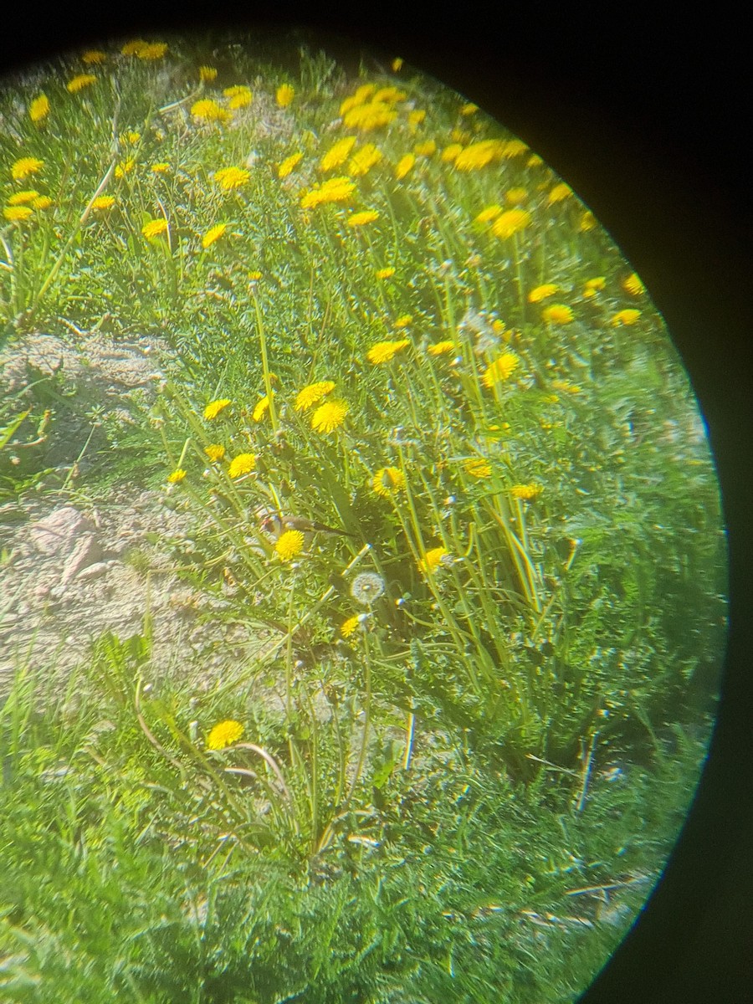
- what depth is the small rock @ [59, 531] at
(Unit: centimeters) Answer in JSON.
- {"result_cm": 110.3}
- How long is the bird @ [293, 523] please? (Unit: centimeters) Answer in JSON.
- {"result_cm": 11.6}
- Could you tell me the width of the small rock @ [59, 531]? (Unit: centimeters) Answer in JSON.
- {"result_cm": 5.5}
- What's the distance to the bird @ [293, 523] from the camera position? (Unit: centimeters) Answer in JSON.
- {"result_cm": 106.0}
